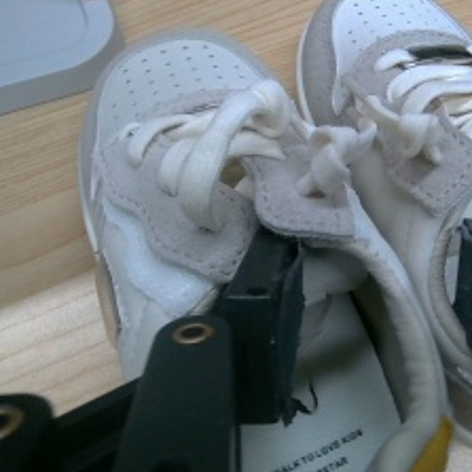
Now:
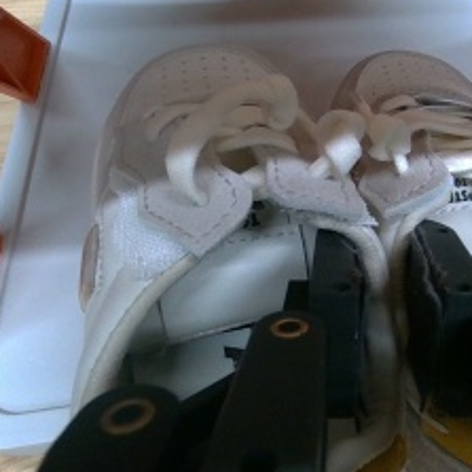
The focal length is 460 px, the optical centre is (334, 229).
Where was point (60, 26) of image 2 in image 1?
out of view
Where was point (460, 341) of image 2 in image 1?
on the gripper
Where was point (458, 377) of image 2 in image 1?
on the gripper
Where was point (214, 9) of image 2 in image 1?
out of view
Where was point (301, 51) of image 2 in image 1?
out of view
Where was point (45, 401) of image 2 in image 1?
out of view
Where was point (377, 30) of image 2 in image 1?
out of view
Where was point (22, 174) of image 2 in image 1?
out of view
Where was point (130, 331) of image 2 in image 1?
out of view
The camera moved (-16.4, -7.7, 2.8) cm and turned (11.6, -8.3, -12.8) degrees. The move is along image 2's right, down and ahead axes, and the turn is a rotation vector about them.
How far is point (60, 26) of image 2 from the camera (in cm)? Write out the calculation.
In image 1: out of view, so can't triangulate
Estimated depth: about 22.4 cm
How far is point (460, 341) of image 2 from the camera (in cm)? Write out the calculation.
In image 1: it moves with the camera, so can't triangulate
Estimated depth: about 7.6 cm
